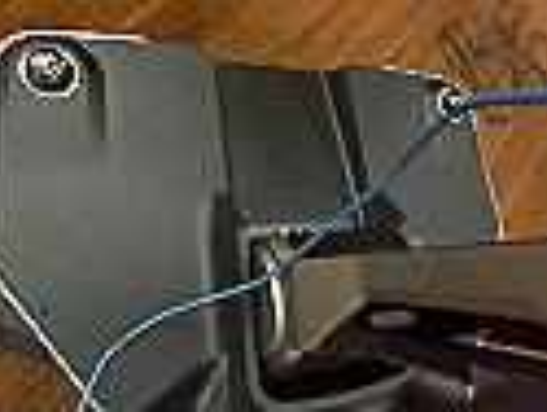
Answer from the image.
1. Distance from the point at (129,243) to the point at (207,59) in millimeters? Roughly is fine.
about 230 millimetres
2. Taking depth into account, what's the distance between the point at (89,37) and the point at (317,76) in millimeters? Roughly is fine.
about 300 millimetres
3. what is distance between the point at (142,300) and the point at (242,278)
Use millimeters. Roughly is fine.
about 99 millimetres
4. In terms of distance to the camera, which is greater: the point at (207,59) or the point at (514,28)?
the point at (514,28)
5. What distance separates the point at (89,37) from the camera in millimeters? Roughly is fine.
about 428 millimetres
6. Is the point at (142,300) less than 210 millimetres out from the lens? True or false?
false
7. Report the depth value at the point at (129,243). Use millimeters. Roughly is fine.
about 393 millimetres
